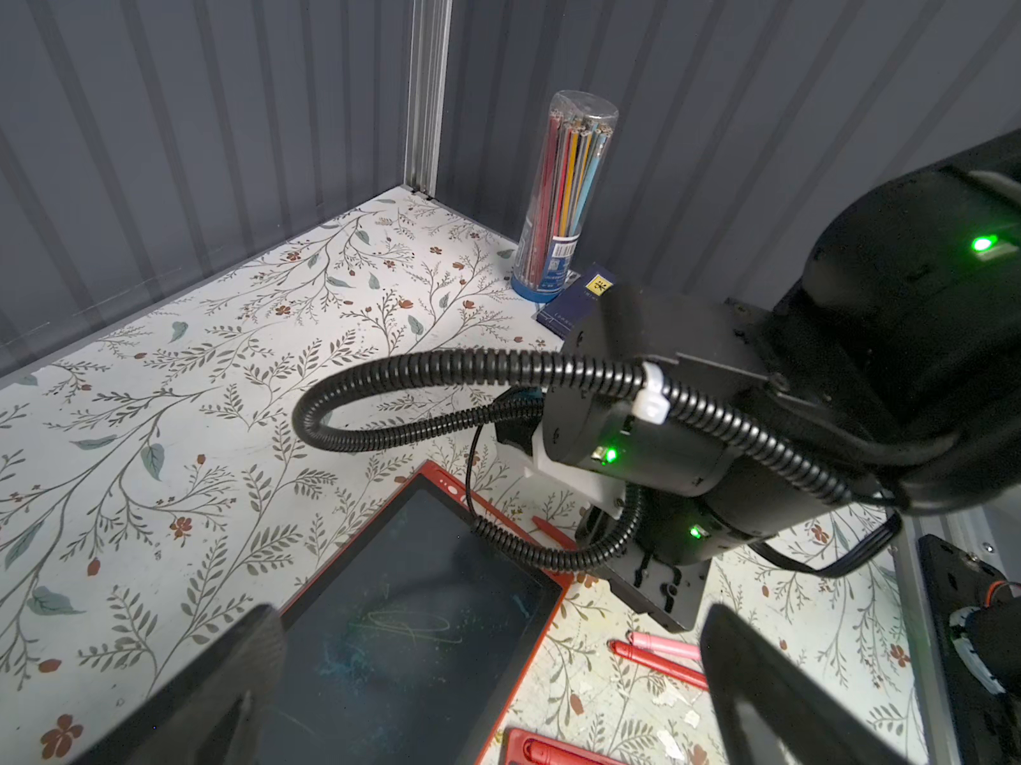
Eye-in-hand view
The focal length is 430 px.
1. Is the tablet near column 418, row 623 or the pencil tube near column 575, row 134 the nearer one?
The tablet, I think.
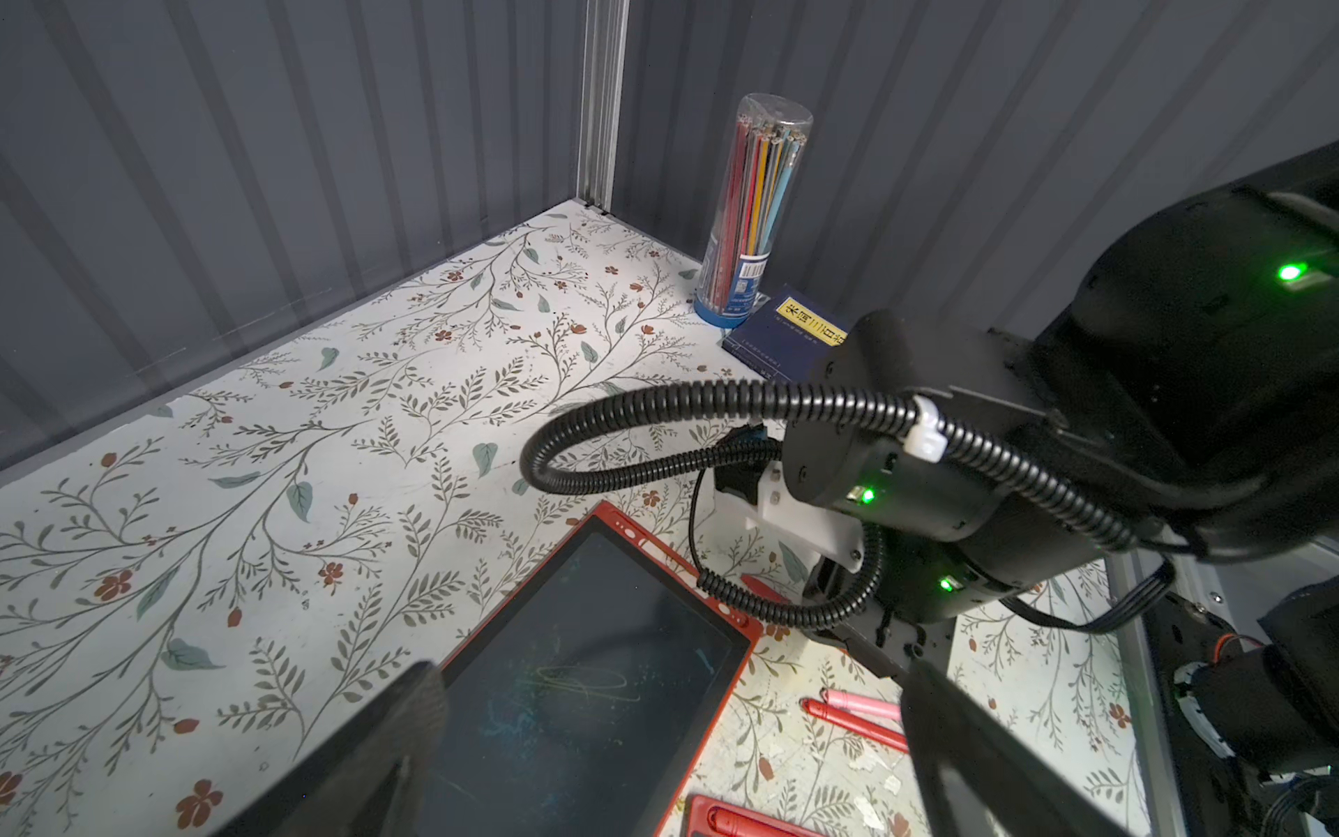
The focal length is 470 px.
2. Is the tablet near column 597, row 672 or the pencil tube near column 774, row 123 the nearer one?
The tablet, I think.
